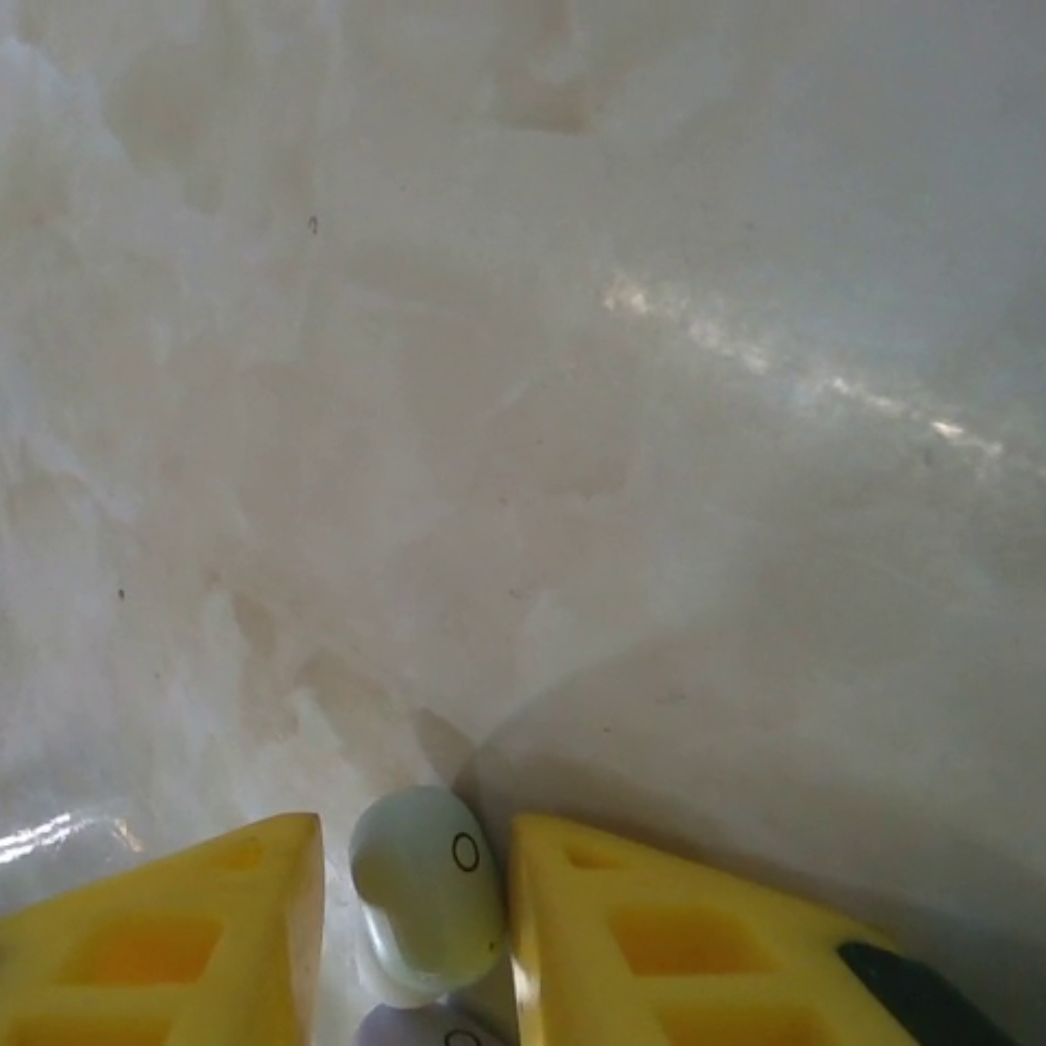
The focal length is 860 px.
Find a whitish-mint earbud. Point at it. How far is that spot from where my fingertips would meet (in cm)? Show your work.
Where the fingertips would meet: at (418, 856), depth: about 9.3 cm
Whitish-mint earbud: at (423, 881), depth: about 9.0 cm
Ahead = object depth - fingertip depth = 9.0 - 9.3 = -0.3 cm
Right of the fingertips: about 0.1 cm
Down from the fingertips: about 0.1 cm
Straight-line distance = sqrt(ahead^2 + right^2 + down^2) = sqrt((-0.3)^2 + 0.1^2 + 0.1^2) = 0.3 cm
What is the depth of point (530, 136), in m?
0.08
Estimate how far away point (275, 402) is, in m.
0.12
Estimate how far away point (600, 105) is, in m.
0.08
